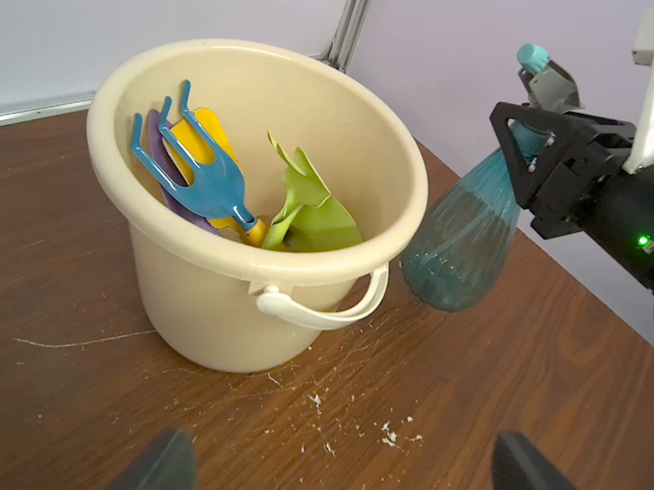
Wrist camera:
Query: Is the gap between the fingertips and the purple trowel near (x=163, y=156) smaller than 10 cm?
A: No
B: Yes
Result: A: No
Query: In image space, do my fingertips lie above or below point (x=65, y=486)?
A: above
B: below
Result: A: above
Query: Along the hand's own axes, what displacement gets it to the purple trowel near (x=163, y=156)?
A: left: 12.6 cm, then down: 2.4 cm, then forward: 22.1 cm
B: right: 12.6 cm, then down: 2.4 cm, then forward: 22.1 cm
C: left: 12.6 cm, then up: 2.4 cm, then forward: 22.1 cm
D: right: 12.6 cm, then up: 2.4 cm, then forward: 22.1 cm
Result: A: left: 12.6 cm, then down: 2.4 cm, then forward: 22.1 cm
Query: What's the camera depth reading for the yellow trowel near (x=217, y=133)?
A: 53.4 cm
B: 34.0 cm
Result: B: 34.0 cm
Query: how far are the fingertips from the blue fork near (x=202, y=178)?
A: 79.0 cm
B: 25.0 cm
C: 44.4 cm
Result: B: 25.0 cm
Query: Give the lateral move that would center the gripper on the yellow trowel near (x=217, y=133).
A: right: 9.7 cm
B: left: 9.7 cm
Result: B: left: 9.7 cm
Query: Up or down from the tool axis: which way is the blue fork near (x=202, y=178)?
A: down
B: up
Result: A: down
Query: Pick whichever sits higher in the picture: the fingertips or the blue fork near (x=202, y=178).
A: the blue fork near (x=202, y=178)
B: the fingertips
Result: A: the blue fork near (x=202, y=178)
